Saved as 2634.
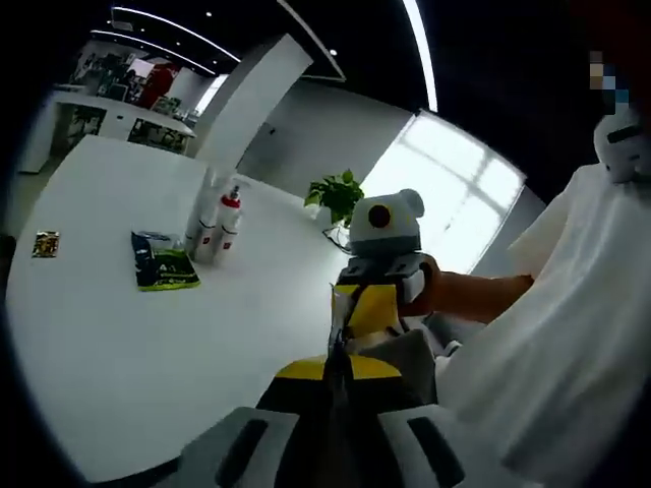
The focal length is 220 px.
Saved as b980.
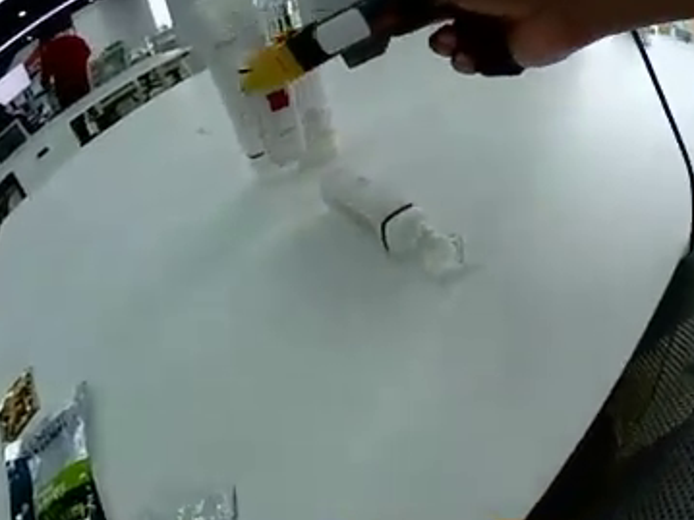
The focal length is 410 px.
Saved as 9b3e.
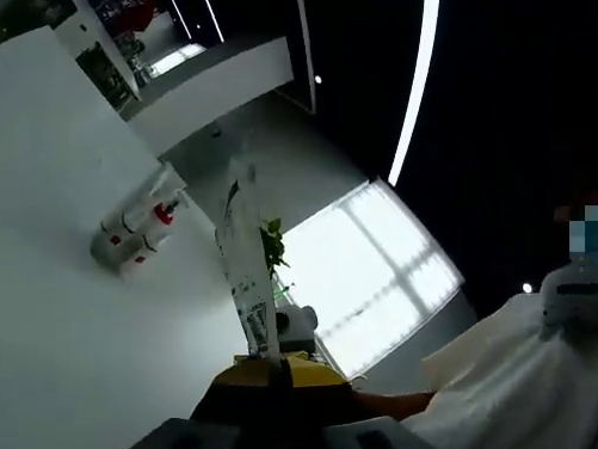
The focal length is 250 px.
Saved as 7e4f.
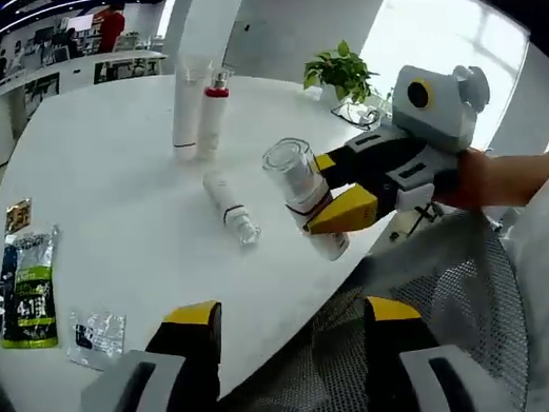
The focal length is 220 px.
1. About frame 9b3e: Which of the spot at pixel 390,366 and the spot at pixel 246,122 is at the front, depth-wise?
spot at pixel 390,366
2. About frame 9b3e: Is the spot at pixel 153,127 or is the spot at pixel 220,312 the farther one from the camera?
spot at pixel 153,127
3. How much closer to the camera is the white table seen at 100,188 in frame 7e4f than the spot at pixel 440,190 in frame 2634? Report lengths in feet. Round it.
7
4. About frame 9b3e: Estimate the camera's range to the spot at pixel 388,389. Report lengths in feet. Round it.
7
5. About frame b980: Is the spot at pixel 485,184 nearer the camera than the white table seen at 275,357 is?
No.
